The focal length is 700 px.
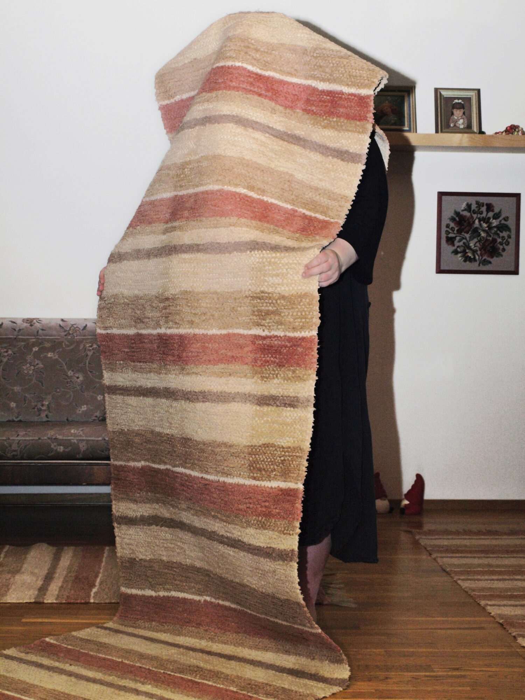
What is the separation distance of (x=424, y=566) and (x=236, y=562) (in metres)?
1.09

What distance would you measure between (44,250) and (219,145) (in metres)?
1.82

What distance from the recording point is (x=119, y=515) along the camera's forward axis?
1892 mm

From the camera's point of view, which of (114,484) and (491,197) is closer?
(114,484)

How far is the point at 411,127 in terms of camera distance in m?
3.35

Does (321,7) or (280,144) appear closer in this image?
(280,144)

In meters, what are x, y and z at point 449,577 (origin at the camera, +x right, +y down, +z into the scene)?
(0.63, 0.77, 2.36)

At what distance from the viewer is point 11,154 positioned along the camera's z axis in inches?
126

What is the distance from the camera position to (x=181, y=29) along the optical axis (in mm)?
3234

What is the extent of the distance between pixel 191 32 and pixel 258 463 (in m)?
2.42

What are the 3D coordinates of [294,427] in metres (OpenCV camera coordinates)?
(0.07, 0.17, 1.55)

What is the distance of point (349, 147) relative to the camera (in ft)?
5.55

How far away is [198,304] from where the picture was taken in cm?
167

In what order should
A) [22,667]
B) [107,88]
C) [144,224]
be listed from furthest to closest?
1. [107,88]
2. [144,224]
3. [22,667]

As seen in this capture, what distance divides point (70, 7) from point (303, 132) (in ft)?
6.62

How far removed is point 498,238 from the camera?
3457 mm

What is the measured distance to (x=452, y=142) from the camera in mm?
3232

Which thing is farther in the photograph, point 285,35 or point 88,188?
point 88,188

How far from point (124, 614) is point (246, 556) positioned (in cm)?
47

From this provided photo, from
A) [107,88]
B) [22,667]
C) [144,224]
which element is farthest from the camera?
[107,88]

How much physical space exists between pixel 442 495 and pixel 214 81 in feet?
7.93

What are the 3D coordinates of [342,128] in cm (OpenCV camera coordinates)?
(19, -54, 170)

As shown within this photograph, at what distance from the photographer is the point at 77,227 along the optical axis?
3.27m
